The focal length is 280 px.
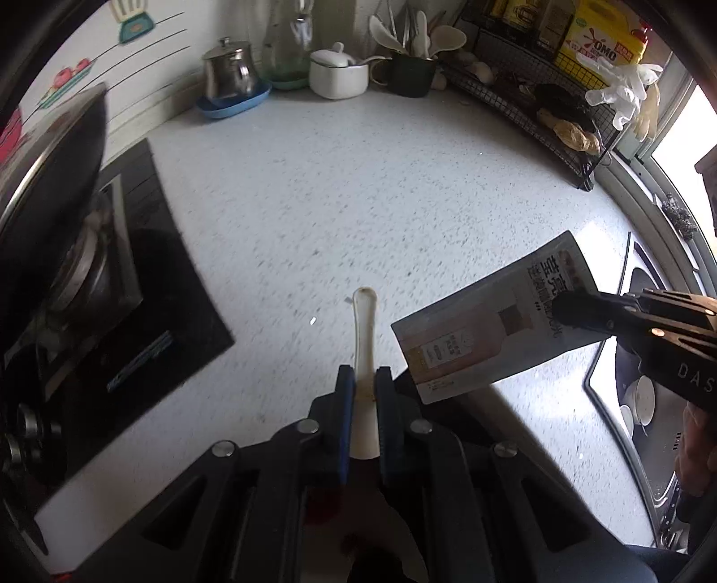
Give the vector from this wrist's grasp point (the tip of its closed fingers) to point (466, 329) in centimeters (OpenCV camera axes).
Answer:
(5.8, -1.9, 1.2)

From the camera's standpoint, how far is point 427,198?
0.894ft

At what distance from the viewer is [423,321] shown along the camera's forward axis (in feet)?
0.510

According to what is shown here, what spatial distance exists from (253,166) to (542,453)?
421mm

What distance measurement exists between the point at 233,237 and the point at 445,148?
0.291 metres

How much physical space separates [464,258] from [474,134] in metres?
0.259

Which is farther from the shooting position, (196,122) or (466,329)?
(196,122)

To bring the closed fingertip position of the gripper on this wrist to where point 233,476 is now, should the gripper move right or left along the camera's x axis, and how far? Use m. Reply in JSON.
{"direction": "left", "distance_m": 0.035}

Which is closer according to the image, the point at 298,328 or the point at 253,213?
the point at 298,328

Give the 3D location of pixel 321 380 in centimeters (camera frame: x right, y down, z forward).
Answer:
(-3.0, 5.8, 19.0)

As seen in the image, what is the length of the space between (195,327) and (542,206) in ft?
1.403

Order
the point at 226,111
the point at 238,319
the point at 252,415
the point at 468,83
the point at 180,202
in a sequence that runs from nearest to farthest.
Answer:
the point at 252,415
the point at 238,319
the point at 180,202
the point at 226,111
the point at 468,83

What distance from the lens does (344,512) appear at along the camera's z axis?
15.0 cm

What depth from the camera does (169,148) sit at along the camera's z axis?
27.9cm

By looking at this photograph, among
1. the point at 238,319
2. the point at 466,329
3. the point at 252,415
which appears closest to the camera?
the point at 466,329

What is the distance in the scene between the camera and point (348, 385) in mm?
100

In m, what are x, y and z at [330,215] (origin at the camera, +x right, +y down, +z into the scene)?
(-0.031, -0.080, 0.249)

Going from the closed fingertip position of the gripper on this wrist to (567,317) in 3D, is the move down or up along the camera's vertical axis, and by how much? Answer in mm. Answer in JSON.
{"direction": "up", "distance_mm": 26}

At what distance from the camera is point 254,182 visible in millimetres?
259

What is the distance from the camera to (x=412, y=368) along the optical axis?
16.4 cm

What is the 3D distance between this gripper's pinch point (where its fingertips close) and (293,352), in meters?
0.083

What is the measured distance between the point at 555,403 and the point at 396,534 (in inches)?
7.11

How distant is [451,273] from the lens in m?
0.238

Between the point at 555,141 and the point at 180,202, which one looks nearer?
the point at 180,202

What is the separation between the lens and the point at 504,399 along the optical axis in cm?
19.6

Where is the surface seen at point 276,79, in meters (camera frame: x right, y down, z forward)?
(-0.144, -0.371, 0.330)

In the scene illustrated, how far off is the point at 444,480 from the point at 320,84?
46.6 centimetres
